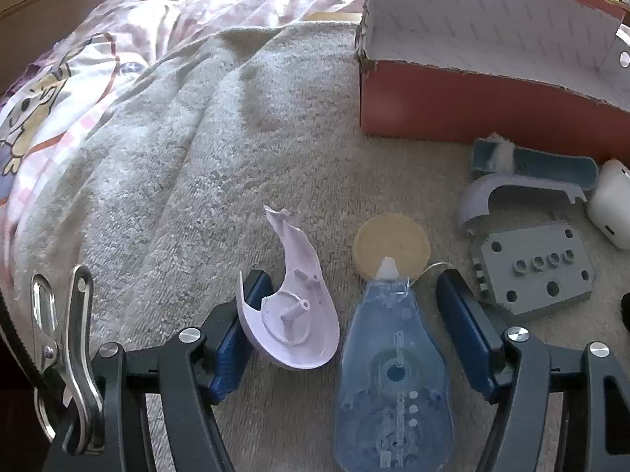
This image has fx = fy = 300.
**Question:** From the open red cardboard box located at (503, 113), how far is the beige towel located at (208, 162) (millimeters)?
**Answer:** 160 mm

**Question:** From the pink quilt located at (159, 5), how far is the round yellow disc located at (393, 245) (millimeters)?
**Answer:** 596 mm

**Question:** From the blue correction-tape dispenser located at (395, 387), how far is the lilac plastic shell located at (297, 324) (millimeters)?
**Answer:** 39 mm

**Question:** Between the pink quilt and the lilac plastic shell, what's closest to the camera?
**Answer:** the lilac plastic shell

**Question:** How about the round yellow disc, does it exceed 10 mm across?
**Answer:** yes

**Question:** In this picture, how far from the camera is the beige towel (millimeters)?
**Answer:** 150 mm

